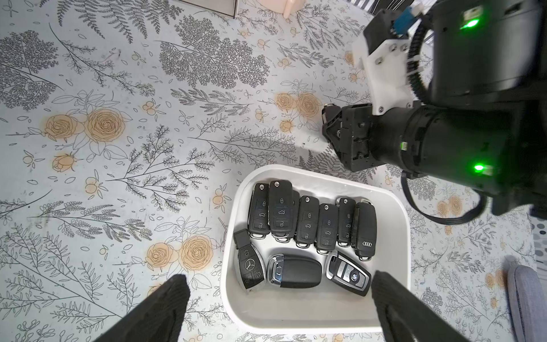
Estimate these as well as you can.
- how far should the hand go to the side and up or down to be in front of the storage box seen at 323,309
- Aligning the claw with the storage box seen at 323,309 in the end effector's frame takes 2.4 in right and 6.9 in down.
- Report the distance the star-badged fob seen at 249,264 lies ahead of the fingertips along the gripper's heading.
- The axial distance from the jaws to the star-badged fob seen at 249,264 is 4.2 in.
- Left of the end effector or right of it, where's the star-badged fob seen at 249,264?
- Relative to the gripper, the star-badged fob seen at 249,264 is on the left.
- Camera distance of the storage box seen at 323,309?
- The storage box seen at 323,309 is at a depth of 9.9 in.
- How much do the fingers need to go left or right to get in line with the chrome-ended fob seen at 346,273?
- Laterally, the chrome-ended fob seen at 346,273 lies away from the gripper tips by 4.1 in right.
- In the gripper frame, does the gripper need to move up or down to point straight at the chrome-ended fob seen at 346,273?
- In gripper coordinates, the vertical direction toward the chrome-ended fob seen at 346,273 is down.
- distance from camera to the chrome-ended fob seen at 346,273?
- Looking through the camera, the chrome-ended fob seen at 346,273 is about 11.2 in away.
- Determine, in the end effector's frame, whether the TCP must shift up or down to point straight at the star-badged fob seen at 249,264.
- In the end effector's frame, the vertical direction toward the star-badged fob seen at 249,264 is down.
